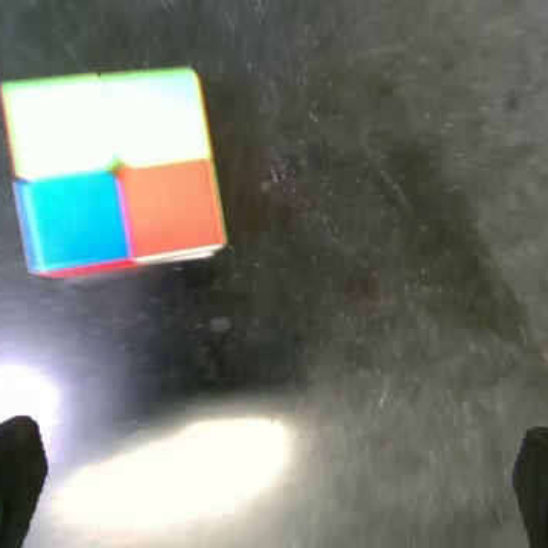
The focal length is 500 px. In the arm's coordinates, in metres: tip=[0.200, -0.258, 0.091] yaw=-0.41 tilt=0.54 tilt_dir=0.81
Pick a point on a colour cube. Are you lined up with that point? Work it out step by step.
Colour cube: at (113, 172)
Going straight down, the gripper lands at: (236, 363)
Error right in the image: about -0.038 m
Error up in the image: about 0.058 m
Image right, in the arm's axes = (cos(yaw), sin(yaw)) = (cos(-0.41), sin(-0.41)) = (0.917, -0.399)
Image up, in the arm's axes = (-sin(yaw), cos(yaw)) = (0.399, 0.917)
Move = error right * image right + error up * image up = -0.038 * (0.917, -0.399) + 0.058 * (0.399, 0.917) = (-0.012, 0.068) m
Goal = tip + move = (0.200, -0.258) + (-0.012, 0.068) = (0.188, -0.190) m
Distance to move = sqrt((-0.012)^2 + 0.068^2) = 0.069 m
Lined up (within 0.02 m)? 0.069 >= 0.02, so no
